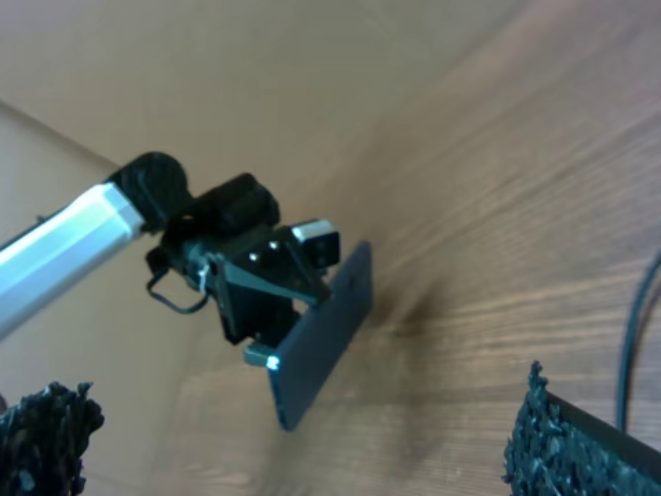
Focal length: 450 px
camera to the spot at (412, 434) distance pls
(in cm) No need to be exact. 38 cm.
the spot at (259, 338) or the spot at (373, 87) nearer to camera The spot at (259, 338).
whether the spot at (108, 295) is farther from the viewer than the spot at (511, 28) Yes.
